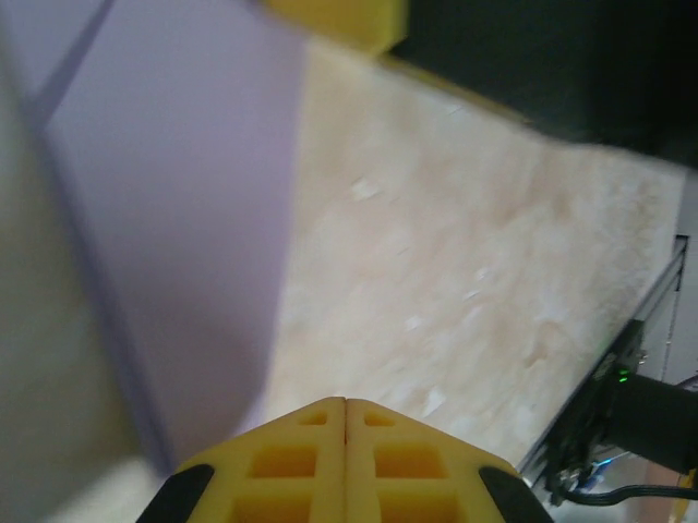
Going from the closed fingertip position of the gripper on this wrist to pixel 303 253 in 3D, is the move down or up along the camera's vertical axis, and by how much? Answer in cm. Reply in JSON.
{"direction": "up", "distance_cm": 3.7}

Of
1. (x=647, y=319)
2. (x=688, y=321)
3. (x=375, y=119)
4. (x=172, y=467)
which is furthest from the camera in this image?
(x=688, y=321)

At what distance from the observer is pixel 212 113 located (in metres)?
0.090

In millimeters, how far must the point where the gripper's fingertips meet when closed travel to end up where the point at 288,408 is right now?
32

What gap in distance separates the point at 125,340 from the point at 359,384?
7.7 cm

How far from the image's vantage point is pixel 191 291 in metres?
0.094

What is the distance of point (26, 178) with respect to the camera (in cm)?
7.0

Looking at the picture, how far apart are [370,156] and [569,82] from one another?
0.206ft

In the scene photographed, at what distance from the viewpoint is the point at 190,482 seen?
60mm

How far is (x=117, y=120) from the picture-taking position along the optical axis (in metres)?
0.078

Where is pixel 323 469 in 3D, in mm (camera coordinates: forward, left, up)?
(64, 3, -30)

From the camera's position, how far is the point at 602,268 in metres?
0.305

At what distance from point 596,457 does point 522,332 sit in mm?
204

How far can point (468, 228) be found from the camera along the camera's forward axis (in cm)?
16.9

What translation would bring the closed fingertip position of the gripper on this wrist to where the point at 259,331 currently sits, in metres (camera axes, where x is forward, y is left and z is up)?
(0.015, 0.022, 0.017)

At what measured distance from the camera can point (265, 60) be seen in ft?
0.314

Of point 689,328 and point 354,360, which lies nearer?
point 354,360

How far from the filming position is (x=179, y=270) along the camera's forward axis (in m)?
0.091

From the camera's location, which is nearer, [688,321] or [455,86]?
[455,86]

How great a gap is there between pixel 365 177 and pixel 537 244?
132 millimetres

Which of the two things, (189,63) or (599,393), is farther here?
(599,393)

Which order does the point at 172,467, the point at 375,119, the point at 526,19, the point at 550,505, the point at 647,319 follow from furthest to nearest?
the point at 647,319
the point at 550,505
the point at 375,119
the point at 172,467
the point at 526,19

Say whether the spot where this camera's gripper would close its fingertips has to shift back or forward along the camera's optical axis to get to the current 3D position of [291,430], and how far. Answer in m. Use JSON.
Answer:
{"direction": "back", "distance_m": 0.018}

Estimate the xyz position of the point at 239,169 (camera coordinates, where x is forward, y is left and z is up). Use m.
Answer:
(0.096, 0.023, 0.022)

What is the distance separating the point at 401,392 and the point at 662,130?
0.114 m

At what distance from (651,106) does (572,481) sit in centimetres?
33.3

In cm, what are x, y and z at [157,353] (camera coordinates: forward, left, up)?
(9.1, 3.9, -1.9)
